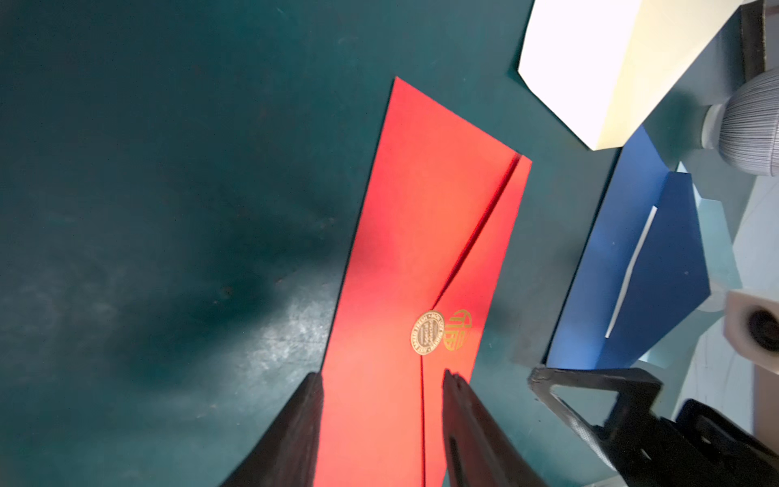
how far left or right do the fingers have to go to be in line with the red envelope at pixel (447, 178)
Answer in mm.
right 34

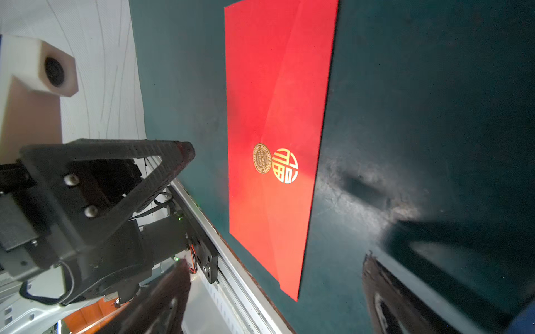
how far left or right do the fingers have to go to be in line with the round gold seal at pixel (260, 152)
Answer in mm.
left 11

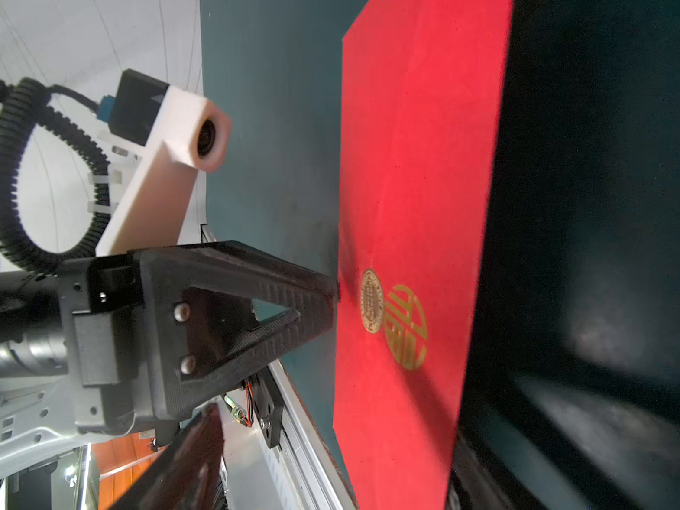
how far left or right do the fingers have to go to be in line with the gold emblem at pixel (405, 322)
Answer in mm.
right 29

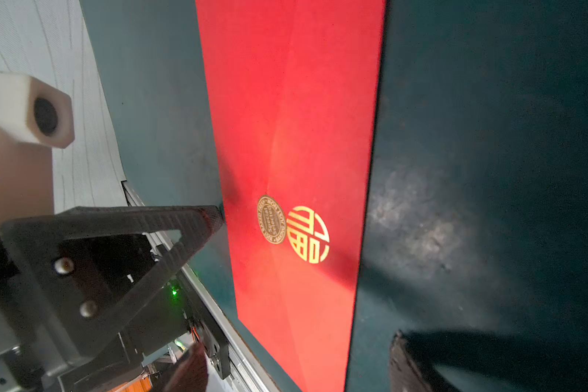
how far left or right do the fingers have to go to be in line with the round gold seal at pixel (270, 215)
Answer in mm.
left 13

